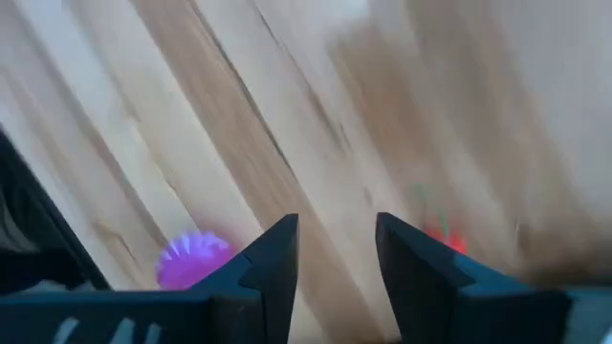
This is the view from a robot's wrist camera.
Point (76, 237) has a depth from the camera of 29 centimeters.
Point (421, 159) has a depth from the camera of 21 centimeters.
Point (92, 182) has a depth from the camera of 26 centimeters.
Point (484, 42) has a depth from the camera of 17 centimeters.
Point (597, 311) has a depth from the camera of 3 centimeters.
